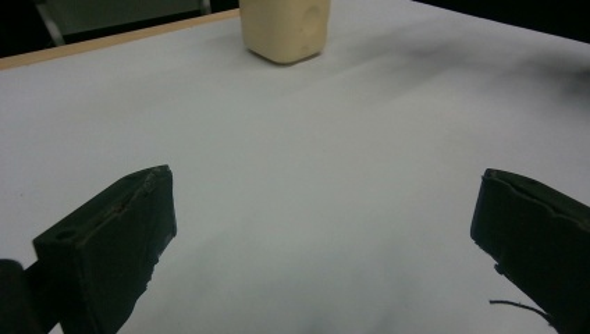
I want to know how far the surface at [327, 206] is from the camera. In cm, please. 20cm
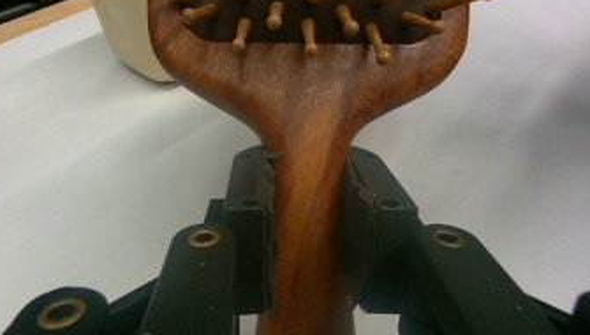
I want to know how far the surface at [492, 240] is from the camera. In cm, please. 20cm
